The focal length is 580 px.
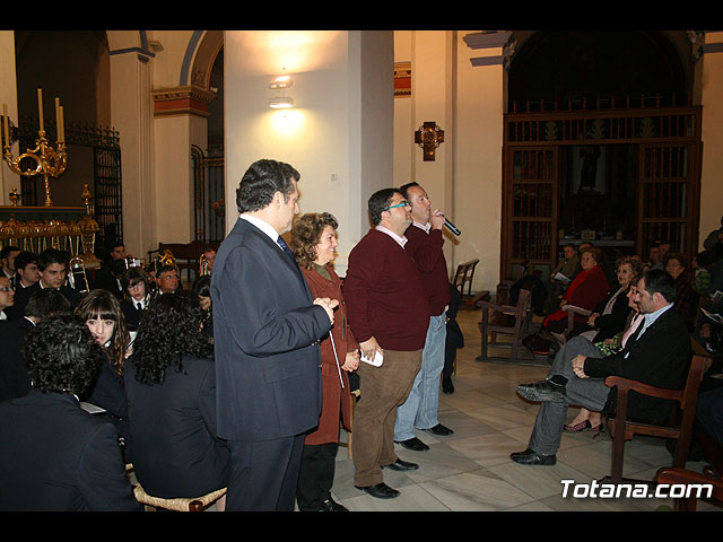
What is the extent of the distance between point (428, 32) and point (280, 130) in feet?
16.1

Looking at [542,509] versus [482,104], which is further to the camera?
[482,104]

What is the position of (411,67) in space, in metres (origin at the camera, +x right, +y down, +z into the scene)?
(0.85, -3.46, 9.87)

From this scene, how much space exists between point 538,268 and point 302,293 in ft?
28.6

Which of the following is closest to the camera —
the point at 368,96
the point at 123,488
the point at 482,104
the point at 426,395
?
the point at 123,488

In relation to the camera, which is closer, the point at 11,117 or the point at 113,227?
the point at 11,117

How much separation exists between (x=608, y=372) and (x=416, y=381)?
46.3 inches

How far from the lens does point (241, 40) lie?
6.15 m

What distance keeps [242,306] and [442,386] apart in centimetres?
353

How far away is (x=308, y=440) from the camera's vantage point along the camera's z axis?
273 centimetres

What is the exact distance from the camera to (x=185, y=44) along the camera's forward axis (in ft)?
37.8

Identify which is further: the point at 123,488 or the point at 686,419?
the point at 686,419

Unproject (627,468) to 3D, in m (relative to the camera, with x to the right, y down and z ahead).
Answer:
(1.63, 1.21, 3.55)

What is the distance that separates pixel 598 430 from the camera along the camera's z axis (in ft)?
13.6

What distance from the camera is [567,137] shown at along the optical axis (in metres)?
10.4

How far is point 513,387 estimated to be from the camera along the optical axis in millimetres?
5258

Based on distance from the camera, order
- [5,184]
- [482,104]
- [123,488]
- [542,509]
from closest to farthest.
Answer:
[123,488] < [542,509] < [5,184] < [482,104]

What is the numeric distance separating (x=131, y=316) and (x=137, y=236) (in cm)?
831

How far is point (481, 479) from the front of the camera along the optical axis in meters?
3.39

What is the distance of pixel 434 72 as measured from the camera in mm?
9766

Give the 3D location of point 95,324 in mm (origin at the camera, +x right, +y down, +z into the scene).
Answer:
(-1337, 270, 2920)

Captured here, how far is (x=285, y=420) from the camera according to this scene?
2.06 m

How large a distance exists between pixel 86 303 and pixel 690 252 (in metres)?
9.47
